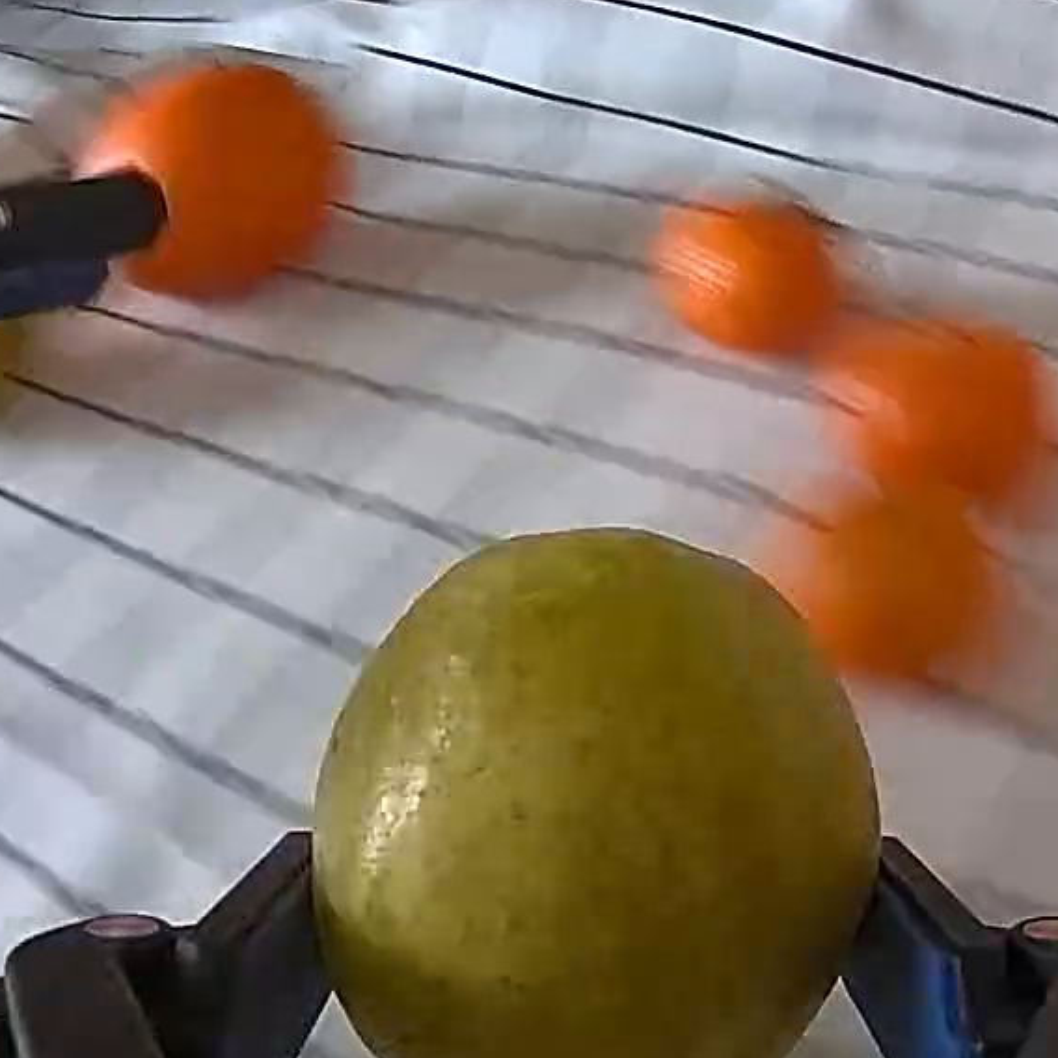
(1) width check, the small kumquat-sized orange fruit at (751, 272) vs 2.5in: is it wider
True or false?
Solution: False.
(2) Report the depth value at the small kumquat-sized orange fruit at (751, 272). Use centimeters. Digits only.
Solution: 33.4
